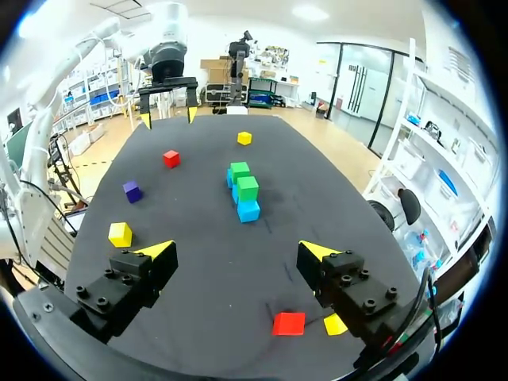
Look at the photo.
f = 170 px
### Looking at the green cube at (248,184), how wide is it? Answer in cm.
3.4 cm.

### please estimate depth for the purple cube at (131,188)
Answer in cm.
27.7 cm.

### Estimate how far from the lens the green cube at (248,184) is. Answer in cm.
27.3 cm.

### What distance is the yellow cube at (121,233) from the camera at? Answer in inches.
7.9 in.

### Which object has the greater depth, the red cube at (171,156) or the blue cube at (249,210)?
The red cube.

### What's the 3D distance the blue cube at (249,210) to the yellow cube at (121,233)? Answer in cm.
21.3 cm.

